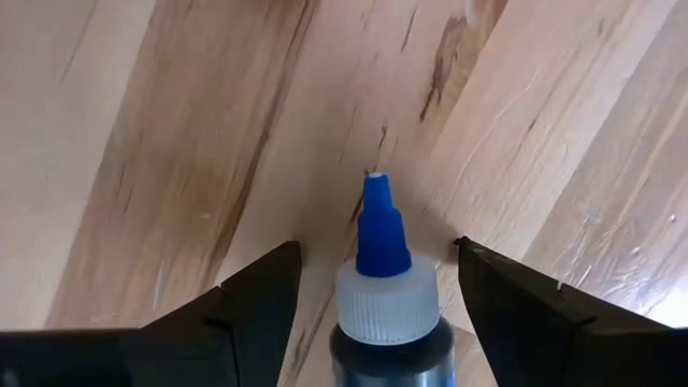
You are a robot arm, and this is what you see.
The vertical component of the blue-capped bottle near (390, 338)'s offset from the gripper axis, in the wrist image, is 8 mm down.
